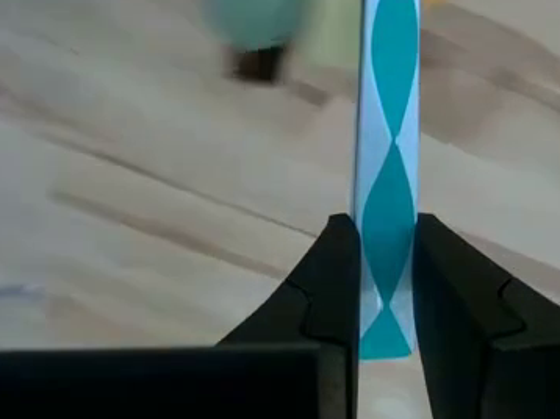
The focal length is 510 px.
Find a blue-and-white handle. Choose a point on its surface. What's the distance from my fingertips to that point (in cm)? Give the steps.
Where the fingertips would meet: at (392, 242), depth: about 10.9 cm
Blue-and-white handle: at (385, 183), depth: about 9.5 cm
Forward = object depth - fingertip depth = 9.5 - 10.9 = -1.4 cm
Right of the fingertips: about -0.3 cm
Down from the fingertips: about -1.3 cm
Distance = sqrt(forward^2 + right^2 + down^2) = sqrt((-1.4)^2 + (-0.3)^2 + (-1.3)^2) = 1.9 cm
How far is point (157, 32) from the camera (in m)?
0.211
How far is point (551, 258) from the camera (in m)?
0.274
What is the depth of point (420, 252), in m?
0.089
